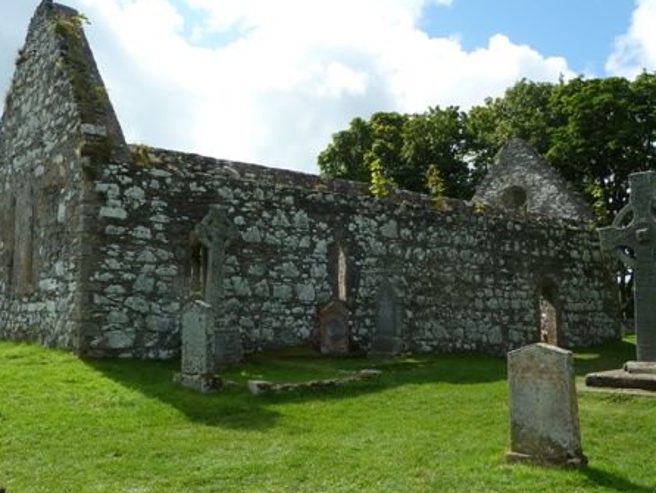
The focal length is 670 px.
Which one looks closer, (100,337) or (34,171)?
(100,337)

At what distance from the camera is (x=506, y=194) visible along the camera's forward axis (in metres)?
23.6

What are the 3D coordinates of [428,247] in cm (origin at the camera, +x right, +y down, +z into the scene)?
(250, 4, 1643)

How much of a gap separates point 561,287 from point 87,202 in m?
13.4

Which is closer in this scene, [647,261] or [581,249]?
[647,261]

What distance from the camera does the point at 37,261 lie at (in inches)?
535

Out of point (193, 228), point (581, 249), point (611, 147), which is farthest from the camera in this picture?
point (611, 147)

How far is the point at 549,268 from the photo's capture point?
19.0m

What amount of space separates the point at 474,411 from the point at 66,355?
6.97 m

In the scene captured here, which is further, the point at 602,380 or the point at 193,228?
the point at 193,228

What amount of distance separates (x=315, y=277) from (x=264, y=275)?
1269 millimetres

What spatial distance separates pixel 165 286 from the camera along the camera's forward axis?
1253cm

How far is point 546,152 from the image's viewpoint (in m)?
31.2

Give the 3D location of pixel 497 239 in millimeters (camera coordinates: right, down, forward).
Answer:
(4573, -197, 17839)

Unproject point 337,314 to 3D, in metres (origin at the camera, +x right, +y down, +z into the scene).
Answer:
(0.21, 1.46, 14.32)

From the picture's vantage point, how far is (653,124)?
28664mm

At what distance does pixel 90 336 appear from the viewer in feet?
38.0

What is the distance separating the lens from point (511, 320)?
17812mm

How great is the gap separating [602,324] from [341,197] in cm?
1020

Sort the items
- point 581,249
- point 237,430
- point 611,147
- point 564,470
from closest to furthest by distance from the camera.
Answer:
point 564,470, point 237,430, point 581,249, point 611,147

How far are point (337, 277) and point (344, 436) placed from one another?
23.4 ft

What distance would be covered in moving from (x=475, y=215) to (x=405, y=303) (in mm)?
3450

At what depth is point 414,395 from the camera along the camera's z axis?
10.6 m
